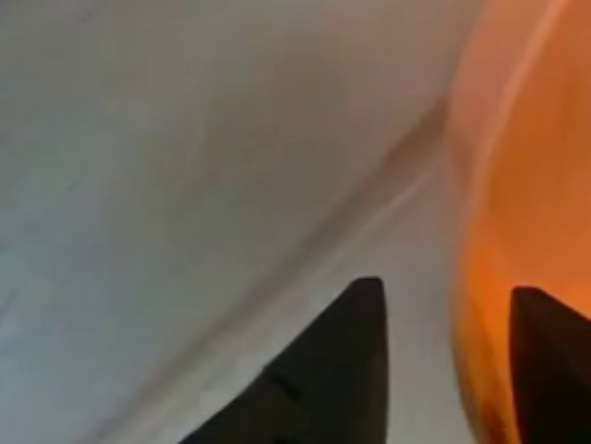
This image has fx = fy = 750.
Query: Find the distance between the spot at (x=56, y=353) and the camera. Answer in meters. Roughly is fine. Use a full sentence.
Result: From the viewpoint of this photo, the spot at (x=56, y=353) is 0.13 meters away.
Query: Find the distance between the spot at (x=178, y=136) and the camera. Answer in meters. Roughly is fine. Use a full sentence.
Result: From the viewpoint of this photo, the spot at (x=178, y=136) is 0.11 meters away.
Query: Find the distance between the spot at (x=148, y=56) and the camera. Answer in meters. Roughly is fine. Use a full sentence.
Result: From the viewpoint of this photo, the spot at (x=148, y=56) is 0.11 meters away.
